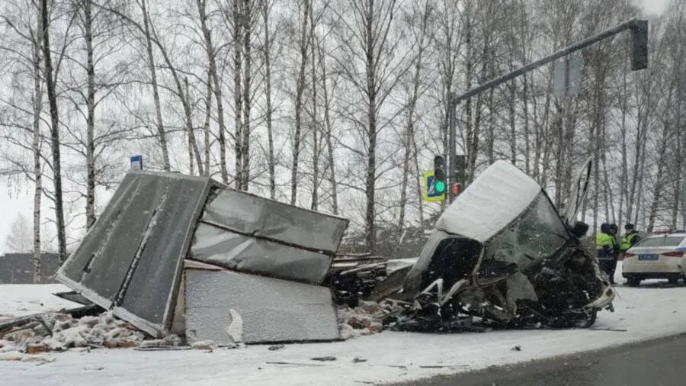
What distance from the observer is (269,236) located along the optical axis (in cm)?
845

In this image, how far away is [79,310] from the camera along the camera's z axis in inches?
346

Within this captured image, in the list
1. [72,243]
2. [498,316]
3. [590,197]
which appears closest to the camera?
[498,316]

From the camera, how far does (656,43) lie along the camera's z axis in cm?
3641

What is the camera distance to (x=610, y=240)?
1634 centimetres

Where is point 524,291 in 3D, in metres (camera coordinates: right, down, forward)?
(2.48, 1.34, 8.81)

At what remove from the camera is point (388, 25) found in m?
21.9

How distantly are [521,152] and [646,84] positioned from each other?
39.7 feet

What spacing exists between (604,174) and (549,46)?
9988 mm

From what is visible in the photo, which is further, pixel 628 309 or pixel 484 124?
pixel 484 124

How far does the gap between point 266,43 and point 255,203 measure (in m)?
15.8

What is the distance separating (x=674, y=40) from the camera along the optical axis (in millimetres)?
36188

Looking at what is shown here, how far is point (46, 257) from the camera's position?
4788 centimetres

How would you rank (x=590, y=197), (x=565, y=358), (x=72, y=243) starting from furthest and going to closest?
1. (x=590, y=197)
2. (x=72, y=243)
3. (x=565, y=358)

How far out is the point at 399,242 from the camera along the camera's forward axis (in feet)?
81.6

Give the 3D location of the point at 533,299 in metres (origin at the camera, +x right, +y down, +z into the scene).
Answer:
(2.64, 1.47, 8.90)

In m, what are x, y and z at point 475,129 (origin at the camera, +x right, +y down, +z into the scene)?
(5.38, -2.59, 26.17)

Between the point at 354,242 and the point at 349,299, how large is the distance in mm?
13614

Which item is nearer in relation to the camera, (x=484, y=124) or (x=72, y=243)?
(x=72, y=243)

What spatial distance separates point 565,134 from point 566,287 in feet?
70.9

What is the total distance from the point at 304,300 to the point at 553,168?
79.3 ft

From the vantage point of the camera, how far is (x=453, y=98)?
1458 centimetres
